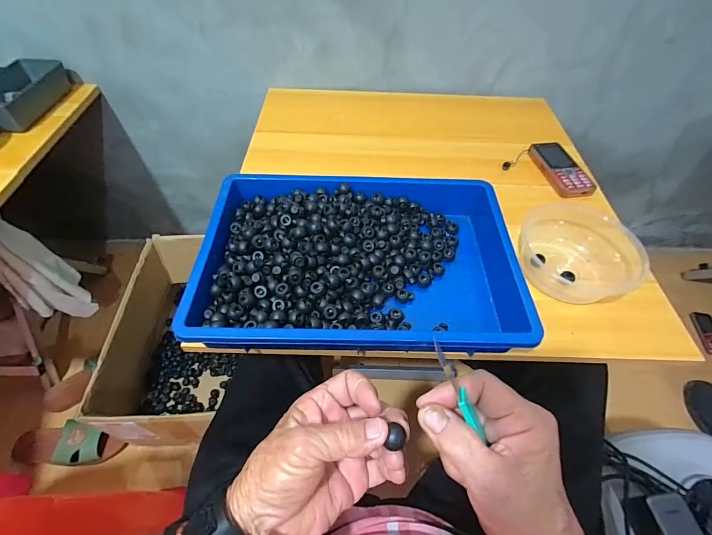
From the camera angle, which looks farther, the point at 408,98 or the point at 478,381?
the point at 408,98

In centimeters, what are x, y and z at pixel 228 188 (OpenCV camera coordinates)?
(-16.9, -10.5, 46.6)

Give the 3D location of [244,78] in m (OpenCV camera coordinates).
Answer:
(-0.237, -0.399, 0.742)

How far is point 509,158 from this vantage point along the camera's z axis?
0.619 m

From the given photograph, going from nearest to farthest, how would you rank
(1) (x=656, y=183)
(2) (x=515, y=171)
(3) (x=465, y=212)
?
(3) (x=465, y=212) → (2) (x=515, y=171) → (1) (x=656, y=183)

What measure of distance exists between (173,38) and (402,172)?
0.524 metres

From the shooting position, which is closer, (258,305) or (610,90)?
(258,305)

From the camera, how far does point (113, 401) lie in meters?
0.714

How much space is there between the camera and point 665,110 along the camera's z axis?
84.6cm

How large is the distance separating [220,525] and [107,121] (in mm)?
932

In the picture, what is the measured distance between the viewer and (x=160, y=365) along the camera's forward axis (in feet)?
2.849

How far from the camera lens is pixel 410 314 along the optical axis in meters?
0.424

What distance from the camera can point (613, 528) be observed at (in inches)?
18.61

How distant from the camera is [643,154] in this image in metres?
0.938

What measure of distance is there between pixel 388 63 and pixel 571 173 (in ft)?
1.391

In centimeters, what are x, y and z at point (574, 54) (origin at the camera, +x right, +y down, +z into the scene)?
(45.2, -44.0, 72.5)

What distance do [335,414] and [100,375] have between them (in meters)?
0.618

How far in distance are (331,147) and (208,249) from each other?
0.344 metres

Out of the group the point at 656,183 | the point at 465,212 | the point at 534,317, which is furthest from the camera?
the point at 656,183

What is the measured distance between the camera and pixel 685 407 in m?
0.888

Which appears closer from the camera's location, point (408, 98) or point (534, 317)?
point (534, 317)

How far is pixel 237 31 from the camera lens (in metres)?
0.672

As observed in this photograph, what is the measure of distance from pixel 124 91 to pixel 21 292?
473mm
